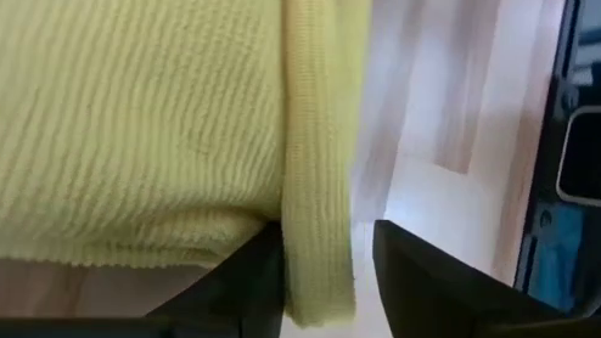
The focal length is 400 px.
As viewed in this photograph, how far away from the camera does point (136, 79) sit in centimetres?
8.1

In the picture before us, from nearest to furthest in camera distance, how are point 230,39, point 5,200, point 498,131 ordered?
point 5,200 < point 230,39 < point 498,131

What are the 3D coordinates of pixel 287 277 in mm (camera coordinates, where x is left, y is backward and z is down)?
(3, -100, 28)

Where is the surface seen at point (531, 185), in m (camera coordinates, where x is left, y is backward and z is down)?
(-0.122, -0.212, 0.009)

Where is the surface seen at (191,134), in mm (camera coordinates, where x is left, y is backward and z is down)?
(25, -89, -8)

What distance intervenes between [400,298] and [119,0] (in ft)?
0.281

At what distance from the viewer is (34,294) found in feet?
0.285

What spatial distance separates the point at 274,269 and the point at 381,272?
28 mm

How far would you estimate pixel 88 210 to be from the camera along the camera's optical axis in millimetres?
77

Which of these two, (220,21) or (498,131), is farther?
(498,131)

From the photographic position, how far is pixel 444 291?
0.219ft

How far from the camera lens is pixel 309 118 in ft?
0.323

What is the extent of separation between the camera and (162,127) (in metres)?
0.084

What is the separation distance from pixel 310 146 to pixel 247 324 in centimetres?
4.9

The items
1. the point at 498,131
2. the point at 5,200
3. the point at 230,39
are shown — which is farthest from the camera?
the point at 498,131

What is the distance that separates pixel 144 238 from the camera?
8.8cm

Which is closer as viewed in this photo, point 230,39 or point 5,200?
point 5,200

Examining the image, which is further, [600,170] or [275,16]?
[600,170]

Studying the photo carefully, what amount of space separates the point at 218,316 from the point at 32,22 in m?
0.064

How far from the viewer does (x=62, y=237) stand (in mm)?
80

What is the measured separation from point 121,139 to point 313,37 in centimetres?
5.3

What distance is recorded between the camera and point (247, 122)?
9.4 cm
